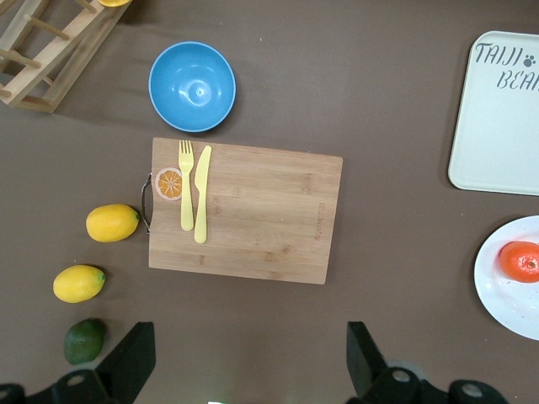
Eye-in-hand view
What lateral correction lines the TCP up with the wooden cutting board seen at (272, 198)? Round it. It's 1 cm to the right.
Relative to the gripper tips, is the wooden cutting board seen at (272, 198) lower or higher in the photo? The wooden cutting board seen at (272, 198) is higher in the photo.
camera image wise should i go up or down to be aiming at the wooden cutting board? Up, in the camera frame.
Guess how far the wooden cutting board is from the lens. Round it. It's roughly 58 cm from the lens.
